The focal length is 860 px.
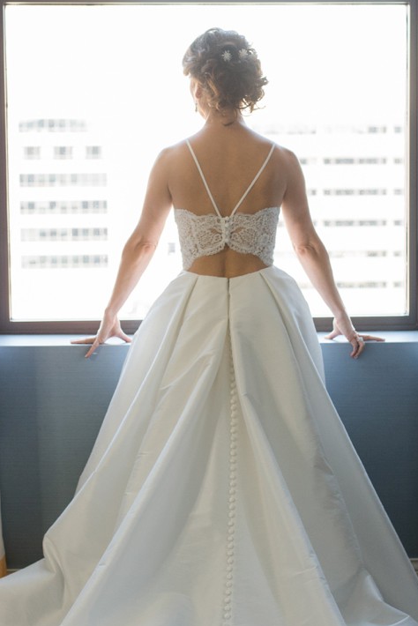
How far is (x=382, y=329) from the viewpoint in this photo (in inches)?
111

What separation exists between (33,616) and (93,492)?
36 cm

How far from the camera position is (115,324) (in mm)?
2541

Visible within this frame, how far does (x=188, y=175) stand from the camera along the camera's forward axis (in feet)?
7.60

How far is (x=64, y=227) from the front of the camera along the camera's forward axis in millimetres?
2757

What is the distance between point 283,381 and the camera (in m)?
2.23

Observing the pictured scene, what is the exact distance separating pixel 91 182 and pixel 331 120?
79 cm

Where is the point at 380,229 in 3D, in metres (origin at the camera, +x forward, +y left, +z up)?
(2.80, -0.56, 0.27)

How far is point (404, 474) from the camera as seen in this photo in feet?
8.94

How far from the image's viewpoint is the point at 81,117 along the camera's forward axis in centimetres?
271

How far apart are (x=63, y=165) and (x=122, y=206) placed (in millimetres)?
227

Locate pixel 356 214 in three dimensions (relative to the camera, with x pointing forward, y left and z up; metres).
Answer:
(2.78, -0.48, 0.32)

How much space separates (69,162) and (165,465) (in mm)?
1104

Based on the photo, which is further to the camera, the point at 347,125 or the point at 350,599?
the point at 347,125

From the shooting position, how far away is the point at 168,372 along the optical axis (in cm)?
228

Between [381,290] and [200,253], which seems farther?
[381,290]

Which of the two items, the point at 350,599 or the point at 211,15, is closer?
the point at 350,599

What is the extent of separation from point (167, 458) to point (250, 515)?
0.80 feet

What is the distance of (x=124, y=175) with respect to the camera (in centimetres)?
274

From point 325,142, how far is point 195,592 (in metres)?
1.44

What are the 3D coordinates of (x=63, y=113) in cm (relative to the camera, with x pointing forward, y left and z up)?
(271, 46, 63)
